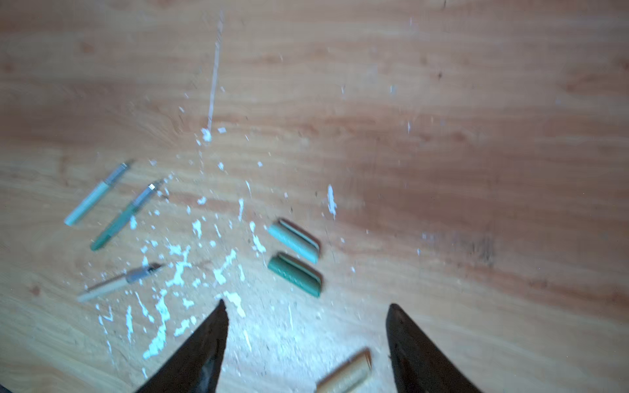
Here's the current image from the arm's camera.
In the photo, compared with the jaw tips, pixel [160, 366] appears lower.
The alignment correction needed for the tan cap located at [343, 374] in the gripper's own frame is 34 millimetres to the right and 142 millimetres down.
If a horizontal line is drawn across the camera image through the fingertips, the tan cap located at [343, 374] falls below it.
